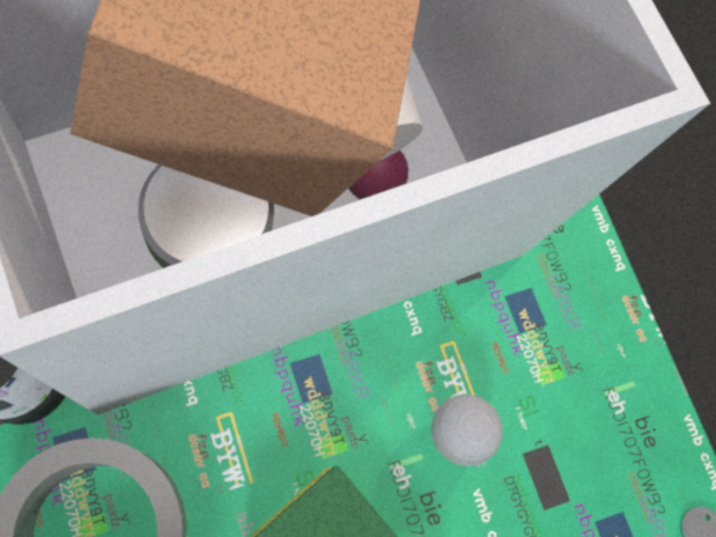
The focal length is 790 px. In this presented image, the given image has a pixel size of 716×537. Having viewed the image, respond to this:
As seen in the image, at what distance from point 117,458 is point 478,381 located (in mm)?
232

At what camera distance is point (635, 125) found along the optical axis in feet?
1.099

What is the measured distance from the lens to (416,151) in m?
0.558

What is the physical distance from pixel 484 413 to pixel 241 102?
0.854ft

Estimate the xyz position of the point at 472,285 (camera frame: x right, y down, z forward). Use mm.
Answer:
(77, 11, 540)

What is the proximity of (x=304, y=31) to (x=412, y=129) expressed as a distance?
0.136m

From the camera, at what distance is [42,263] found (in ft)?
1.273

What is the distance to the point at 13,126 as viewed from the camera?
477 mm

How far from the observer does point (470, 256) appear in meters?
0.470

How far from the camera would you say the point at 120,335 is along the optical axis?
1.026 feet

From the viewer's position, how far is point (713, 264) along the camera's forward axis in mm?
1296

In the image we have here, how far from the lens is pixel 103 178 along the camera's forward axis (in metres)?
0.518

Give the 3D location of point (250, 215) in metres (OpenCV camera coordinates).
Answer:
(-0.067, -0.033, 0.490)
